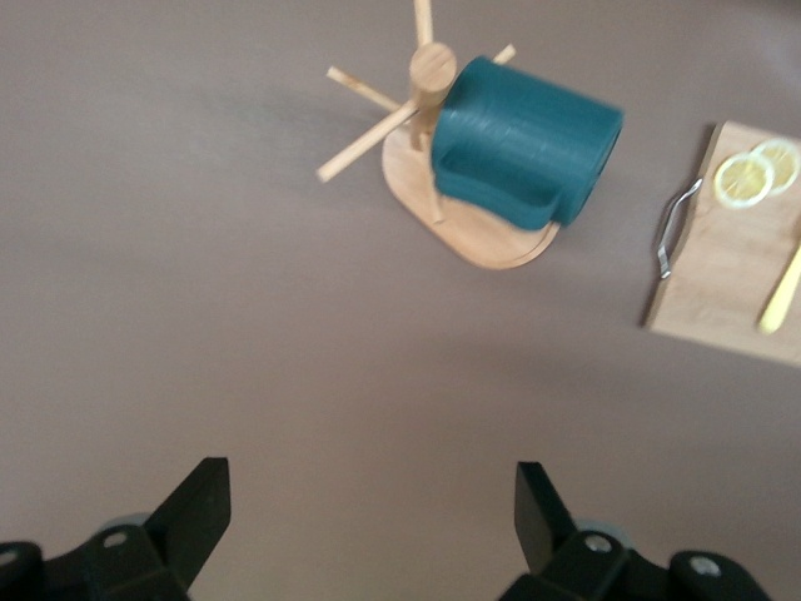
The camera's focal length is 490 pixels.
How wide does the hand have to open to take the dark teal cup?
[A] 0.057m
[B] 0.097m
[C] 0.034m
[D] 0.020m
[B]
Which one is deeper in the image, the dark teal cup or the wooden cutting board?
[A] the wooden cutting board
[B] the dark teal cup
[A]
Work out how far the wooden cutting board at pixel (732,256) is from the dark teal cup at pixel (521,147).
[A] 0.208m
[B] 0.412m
[B]
